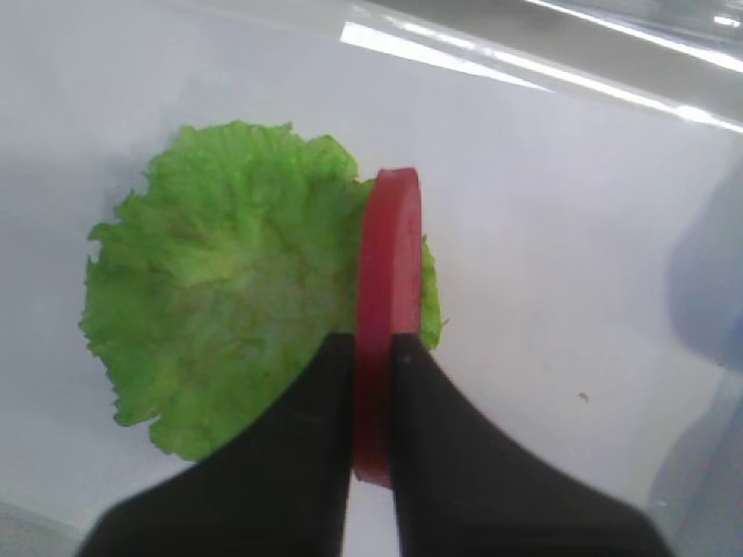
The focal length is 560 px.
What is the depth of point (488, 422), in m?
0.081
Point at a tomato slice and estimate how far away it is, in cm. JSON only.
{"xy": [388, 290], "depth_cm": 11.2}
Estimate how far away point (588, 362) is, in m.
0.208
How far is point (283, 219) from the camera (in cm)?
21.4
